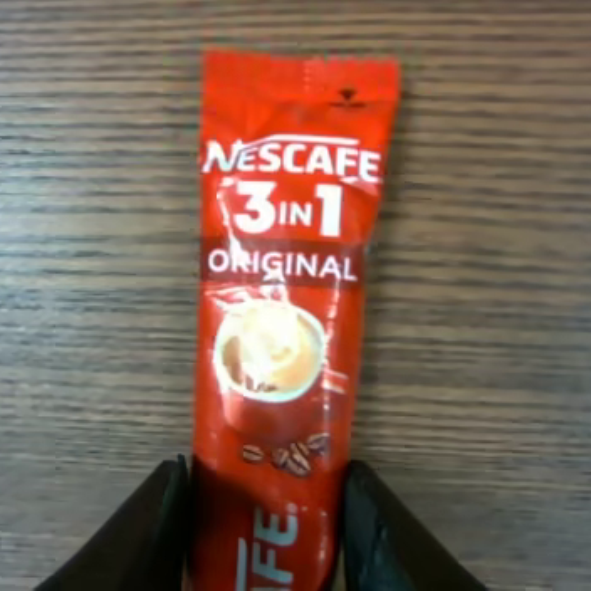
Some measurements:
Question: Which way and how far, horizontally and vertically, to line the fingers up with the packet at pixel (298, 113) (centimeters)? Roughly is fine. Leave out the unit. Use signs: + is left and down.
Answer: [-1, -6]

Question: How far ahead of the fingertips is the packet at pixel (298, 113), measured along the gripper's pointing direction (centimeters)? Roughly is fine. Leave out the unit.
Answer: 2

